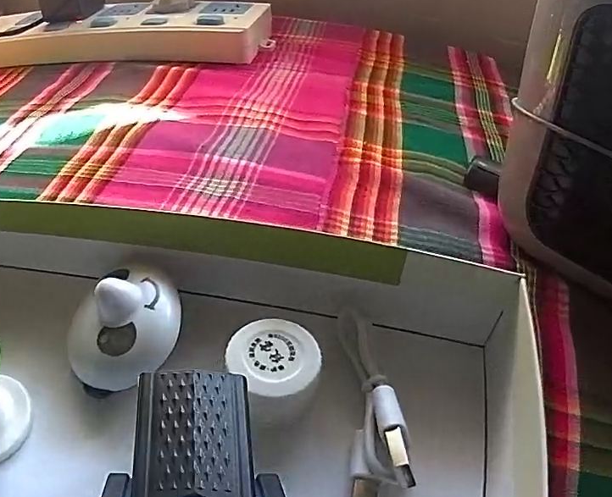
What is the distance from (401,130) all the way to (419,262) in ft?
0.488

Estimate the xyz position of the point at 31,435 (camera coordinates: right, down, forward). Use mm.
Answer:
(-81, 54, 132)

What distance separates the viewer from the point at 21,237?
0.171 metres

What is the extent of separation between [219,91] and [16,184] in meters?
0.130

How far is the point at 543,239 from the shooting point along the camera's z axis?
0.632 ft

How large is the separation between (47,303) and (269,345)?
0.087m

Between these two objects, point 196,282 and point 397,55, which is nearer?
point 196,282

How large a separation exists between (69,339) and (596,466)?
0.578 ft

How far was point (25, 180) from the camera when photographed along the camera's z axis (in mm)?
228

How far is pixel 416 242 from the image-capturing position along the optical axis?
211 millimetres

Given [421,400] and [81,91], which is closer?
[421,400]

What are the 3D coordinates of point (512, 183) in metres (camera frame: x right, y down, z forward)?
(0.083, -0.029, 0.197)

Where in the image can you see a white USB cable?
[386, 447]

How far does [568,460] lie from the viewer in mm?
145

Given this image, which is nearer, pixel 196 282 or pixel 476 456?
pixel 476 456

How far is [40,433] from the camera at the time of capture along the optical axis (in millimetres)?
133

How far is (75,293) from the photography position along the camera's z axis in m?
0.174

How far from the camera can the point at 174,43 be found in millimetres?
331

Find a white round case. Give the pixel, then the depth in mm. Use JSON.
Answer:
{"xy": [272, 354], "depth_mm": 140}
